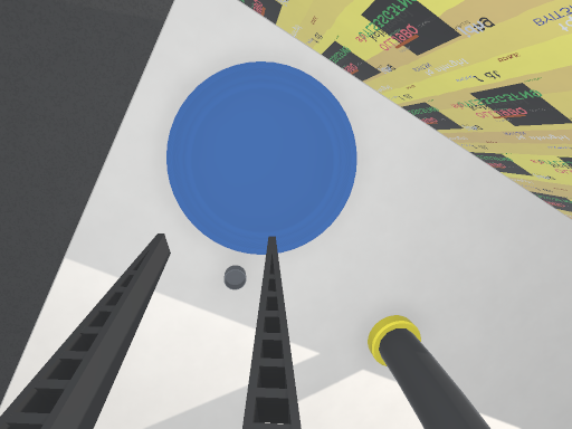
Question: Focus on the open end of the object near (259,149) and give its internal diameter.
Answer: 0.254 m

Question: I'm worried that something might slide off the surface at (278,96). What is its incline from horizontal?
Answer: 1°

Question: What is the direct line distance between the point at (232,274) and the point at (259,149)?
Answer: 0.190 m

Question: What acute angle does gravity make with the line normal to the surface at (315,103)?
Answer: 25°

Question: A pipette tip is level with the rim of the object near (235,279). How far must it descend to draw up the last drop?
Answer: 0.014 m

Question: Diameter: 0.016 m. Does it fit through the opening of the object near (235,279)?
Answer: yes

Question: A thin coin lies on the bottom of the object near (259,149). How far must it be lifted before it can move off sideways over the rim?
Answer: 0.017 m

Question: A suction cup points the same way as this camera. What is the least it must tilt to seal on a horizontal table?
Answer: 16°

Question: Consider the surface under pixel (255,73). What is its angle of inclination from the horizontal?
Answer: 30°

